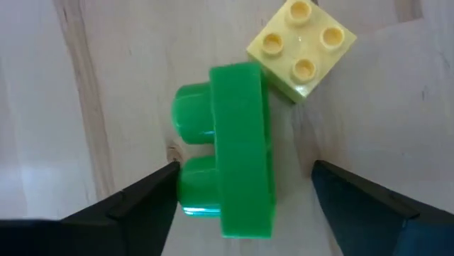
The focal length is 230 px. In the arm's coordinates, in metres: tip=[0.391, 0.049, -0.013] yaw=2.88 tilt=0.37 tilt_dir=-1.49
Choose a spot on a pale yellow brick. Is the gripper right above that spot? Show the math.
Pale yellow brick: at (301, 44)
Where the gripper would land: (250, 170)
Offset right in the picture ~ 0.020 m
Offset up in the picture ~ 0.051 m
Picture right, in the arm's axes = (cos(yaw), sin(yaw)) = (cos(2.88), sin(2.88)) = (-0.966, 0.259)
Picture up, in the arm's axes = (-sin(yaw), cos(yaw)) = (-0.259, -0.966)
Move = offset right * picture right + offset up * picture up = 0.020 * (-0.966, 0.259) + 0.051 * (-0.259, -0.966) = (-0.033, -0.044) m
Target = tip + move = (0.391, 0.049) + (-0.033, -0.044) = (0.358, 0.005) m
Distance to move = sqrt((-0.033)**2 + (-0.044)**2) = 0.055 m
Lined up (within 0.02 m)? 0.055 >= 0.02, so no
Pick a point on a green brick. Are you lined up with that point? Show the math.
Green brick: at (230, 178)
Where the gripper would land: (250, 170)
Offset right in the picture ~ -0.005 m
Offset up in the picture ~ 0.003 m
Picture right, in the arm's axes = (cos(yaw), sin(yaw)) = (cos(2.88), sin(2.88)) = (-0.966, 0.259)
Picture up, in the arm's axes = (-sin(yaw), cos(yaw)) = (-0.259, -0.966)
Move = offset right * picture right + offset up * picture up = -0.005 * (-0.966, 0.259) + 0.003 * (-0.259, -0.966) = (0.004, -0.004) m
Target = tip + move = (0.391, 0.049) + (0.004, -0.004) = (0.395, 0.045) m
Distance to move = sqrt(0.004**2 + (-0.004)**2) = 0.006 m
Lined up (within 0.02 m)? 0.006 < 0.02, so yes
